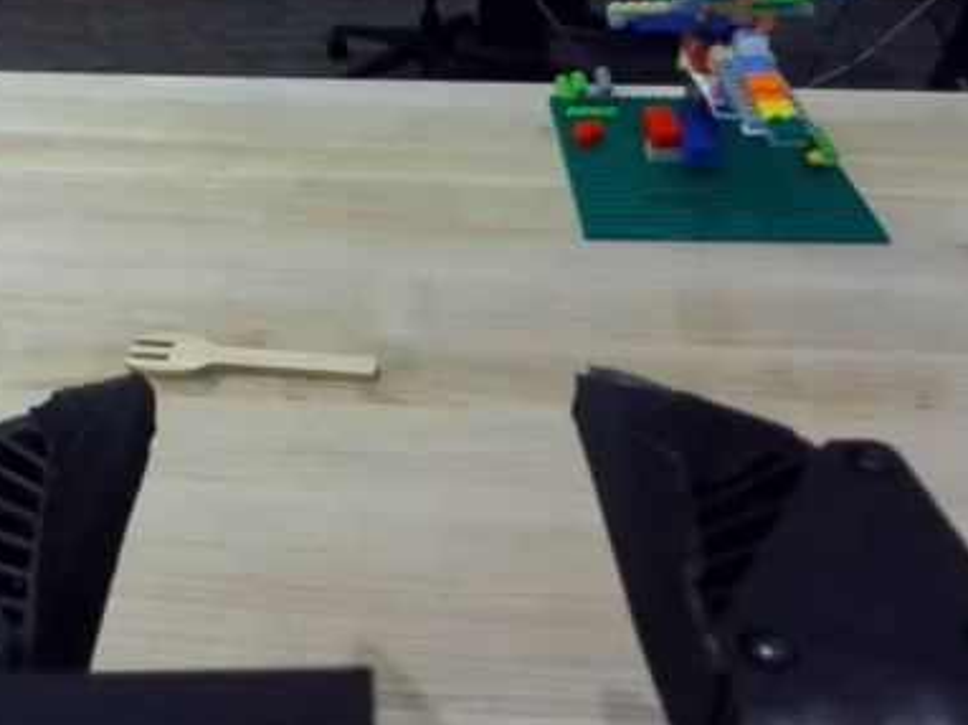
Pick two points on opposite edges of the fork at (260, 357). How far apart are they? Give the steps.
Real size ≈ 11.4 cm
Edges: (128, 354), (378, 361)
Apparent size = √((378 - 128)² + (361 - 354)²) = 250 px
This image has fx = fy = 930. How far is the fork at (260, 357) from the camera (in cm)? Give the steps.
Distance from the camera = focal length × real size / apparent size = 930 × 11.4 / 250 = 42.4 cm
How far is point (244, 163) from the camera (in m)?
0.559
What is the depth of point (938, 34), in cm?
242.8
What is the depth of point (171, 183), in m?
0.541
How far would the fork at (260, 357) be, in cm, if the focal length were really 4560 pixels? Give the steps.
Distance from the camera = focal length × real size / apparent size = 4560 × 11.4 / 250 = 207.9 cm
